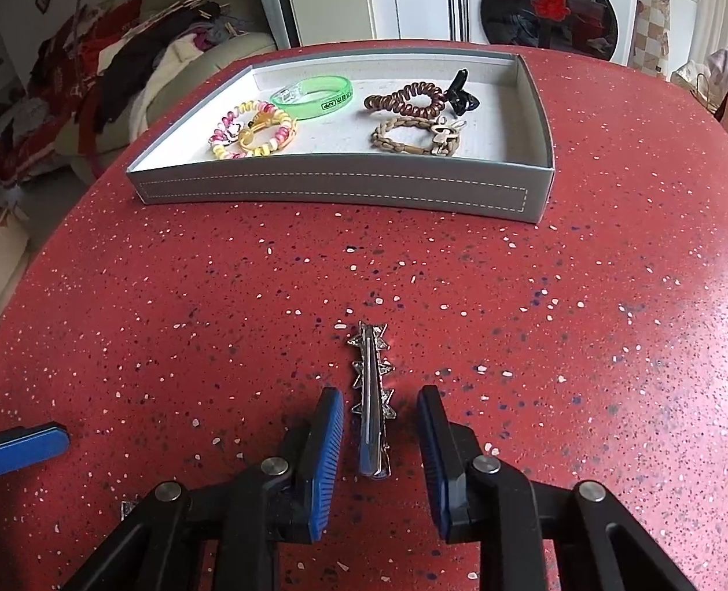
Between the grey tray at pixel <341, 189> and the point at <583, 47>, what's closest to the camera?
The grey tray at pixel <341, 189> is closer.
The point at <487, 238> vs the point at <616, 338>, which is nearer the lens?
That's the point at <616, 338>.
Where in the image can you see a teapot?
This image doesn't seem to have a teapot in it.
